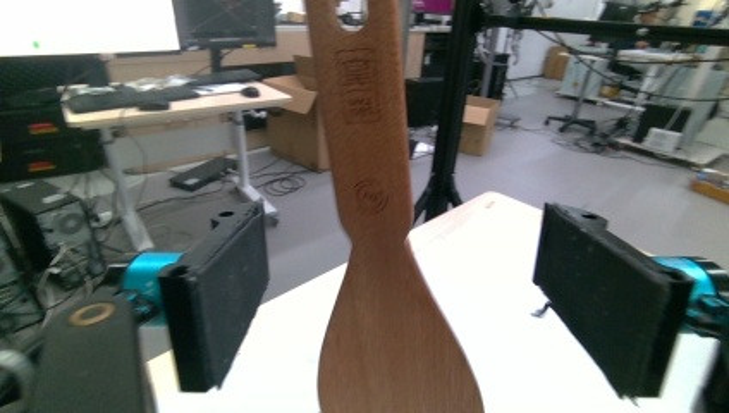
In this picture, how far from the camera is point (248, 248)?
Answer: approximately 0.09 m
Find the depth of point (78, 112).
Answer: approximately 1.25 m
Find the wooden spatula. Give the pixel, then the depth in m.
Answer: (377, 258), 0.12 m
